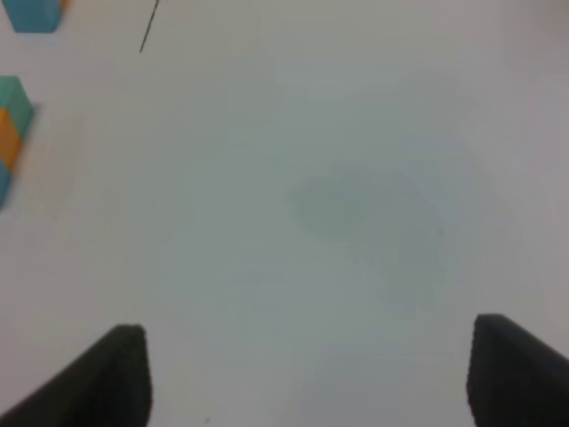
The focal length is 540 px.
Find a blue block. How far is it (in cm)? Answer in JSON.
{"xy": [30, 15], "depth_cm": 56.2}
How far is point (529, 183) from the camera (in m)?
0.480
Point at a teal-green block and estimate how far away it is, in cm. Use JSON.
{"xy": [14, 100], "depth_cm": 47.1}
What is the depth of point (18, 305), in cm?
39.4
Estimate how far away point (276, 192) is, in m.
0.465
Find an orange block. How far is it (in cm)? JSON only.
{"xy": [11, 141], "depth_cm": 46.8}
